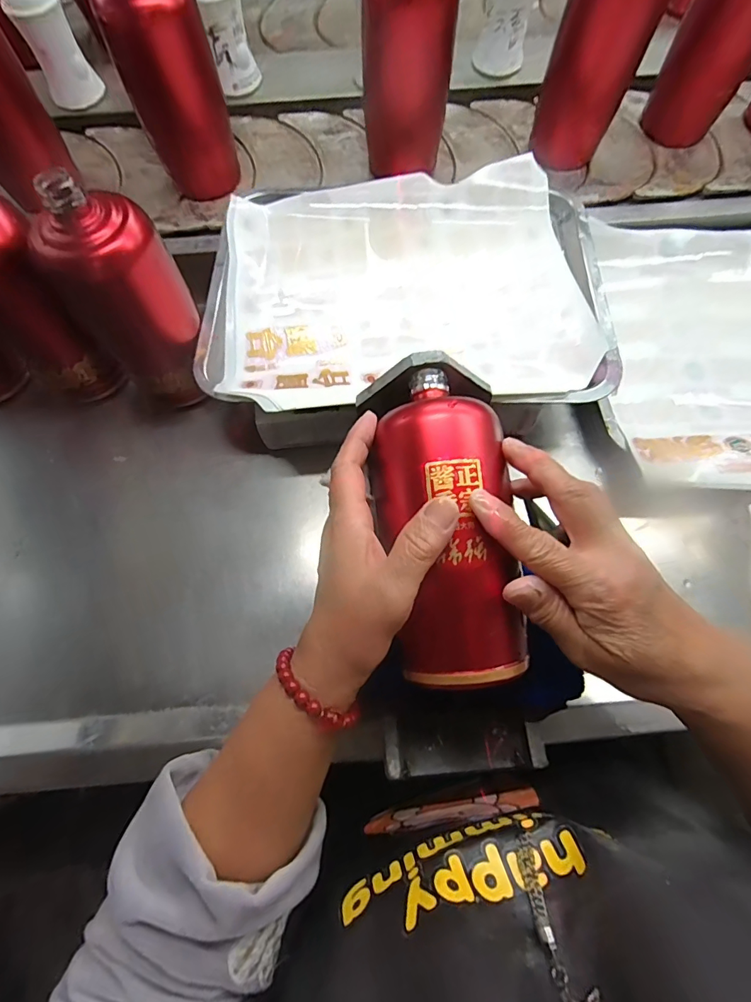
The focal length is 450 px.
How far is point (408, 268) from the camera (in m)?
0.387
